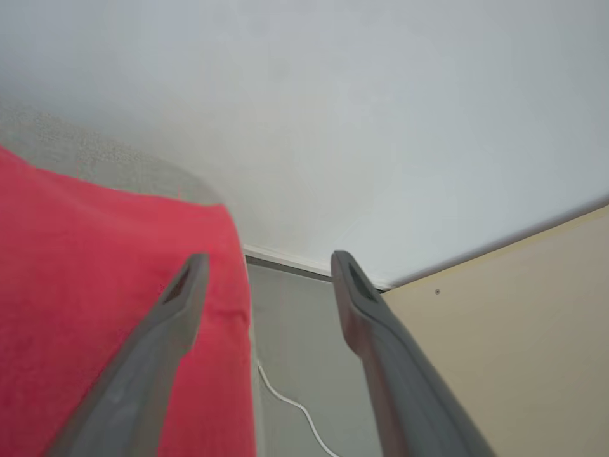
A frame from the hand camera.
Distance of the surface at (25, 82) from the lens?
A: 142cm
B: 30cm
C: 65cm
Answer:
B
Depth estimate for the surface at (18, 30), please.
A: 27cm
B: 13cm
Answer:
A
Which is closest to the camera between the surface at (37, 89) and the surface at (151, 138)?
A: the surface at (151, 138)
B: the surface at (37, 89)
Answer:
B
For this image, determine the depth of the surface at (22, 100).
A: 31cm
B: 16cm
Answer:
A
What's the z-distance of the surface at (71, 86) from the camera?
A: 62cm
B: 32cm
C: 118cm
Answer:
B
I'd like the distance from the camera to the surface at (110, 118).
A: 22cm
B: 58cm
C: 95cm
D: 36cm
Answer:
D
